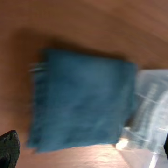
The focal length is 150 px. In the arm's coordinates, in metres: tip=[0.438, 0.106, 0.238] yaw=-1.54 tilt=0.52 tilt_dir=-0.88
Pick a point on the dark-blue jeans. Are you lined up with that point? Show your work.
Dark-blue jeans: at (79, 107)
Going straight down, the gripper lands at: (47, 87)
Offset right in the picture ~ 0.059 m
Offset up in the picture ~ -0.044 m
Picture right, in the arm's axes = (cos(yaw), sin(yaw)) = (cos(-1.54), sin(-1.54)) = (0.031, -1.000)
Picture up, in the arm's axes = (-sin(yaw), cos(yaw)) = (1.000, 0.031)
Move = offset right * picture right + offset up * picture up = 0.059 * (0.031, -1.000) + (-0.044) * (1.000, 0.031) = (-0.042, -0.060) m
Target = tip + move = (0.438, 0.106) + (-0.042, -0.060) = (0.396, 0.046) m
Length of the move = sqrt((-0.042)**2 + (-0.060)**2) = 0.073 m
Lined up (within 0.02 m)? 0.073 >= 0.02, so no
